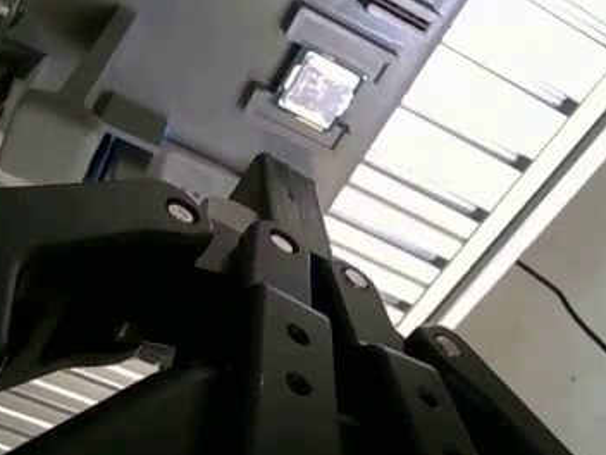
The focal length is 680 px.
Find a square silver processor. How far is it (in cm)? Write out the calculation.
Position in the image: (315, 90)
Edges: (287, 73), (349, 107)
Size in pixels = sqrt((349 - 287)^2 + (107 - 73)^2) = 71 px
True size ≈ 3.7 cm
Depth = focal length * true size / size in pixels = 680 * 3.7 / 71 = 35.4 cm
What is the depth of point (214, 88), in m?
0.36
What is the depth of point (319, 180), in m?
0.39
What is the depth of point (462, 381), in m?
0.11
